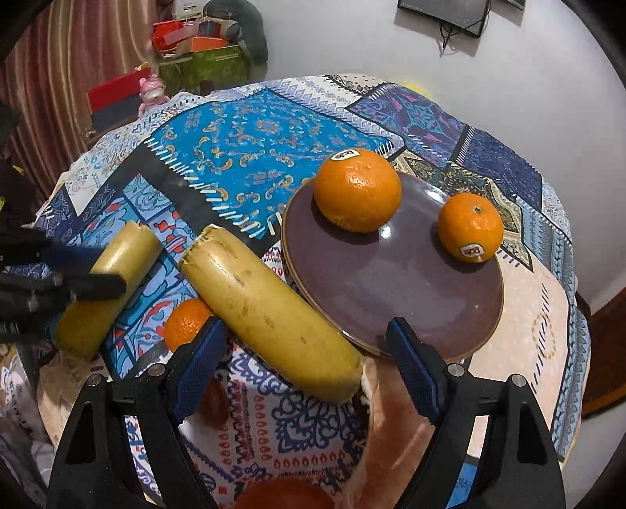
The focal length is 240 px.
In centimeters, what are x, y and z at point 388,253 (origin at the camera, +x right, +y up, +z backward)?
(6.6, 0.5, -18.4)

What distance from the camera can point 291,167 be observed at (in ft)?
0.748

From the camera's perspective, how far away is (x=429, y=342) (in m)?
0.136

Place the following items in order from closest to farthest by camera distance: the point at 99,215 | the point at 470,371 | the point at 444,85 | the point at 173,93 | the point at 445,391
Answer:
the point at 445,391
the point at 470,371
the point at 99,215
the point at 444,85
the point at 173,93

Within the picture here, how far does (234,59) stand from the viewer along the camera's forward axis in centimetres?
102.2

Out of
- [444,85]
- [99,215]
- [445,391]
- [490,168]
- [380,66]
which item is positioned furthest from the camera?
[380,66]

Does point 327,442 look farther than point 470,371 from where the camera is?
No

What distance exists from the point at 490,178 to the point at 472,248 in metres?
0.275

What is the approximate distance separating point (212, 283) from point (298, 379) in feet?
0.200

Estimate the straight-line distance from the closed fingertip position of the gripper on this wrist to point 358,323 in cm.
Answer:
3.3

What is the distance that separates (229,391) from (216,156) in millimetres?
218

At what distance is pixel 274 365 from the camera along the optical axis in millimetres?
108

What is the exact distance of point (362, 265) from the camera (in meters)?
0.174

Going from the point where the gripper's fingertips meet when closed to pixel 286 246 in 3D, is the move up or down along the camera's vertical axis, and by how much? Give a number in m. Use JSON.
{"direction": "up", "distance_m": 0.045}

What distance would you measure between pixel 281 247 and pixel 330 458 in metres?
0.134

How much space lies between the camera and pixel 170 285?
147 millimetres

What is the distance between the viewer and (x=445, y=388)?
63 mm

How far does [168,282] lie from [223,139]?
6.74 inches

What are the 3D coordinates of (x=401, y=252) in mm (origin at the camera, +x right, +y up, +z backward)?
(78, 6, -186)

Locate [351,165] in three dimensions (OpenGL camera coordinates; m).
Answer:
(0.032, 0.066, -0.159)

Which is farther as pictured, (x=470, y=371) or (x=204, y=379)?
(x=470, y=371)

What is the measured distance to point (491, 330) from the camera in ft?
0.430

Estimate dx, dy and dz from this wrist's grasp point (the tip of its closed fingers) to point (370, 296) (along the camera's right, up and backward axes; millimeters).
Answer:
(43, 11, -29)

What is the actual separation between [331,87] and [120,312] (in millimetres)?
477

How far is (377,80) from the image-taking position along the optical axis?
15.63 inches

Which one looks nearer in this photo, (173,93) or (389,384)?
(389,384)

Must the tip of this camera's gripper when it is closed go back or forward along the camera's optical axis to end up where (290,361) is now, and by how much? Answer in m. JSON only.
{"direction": "back", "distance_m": 0.026}
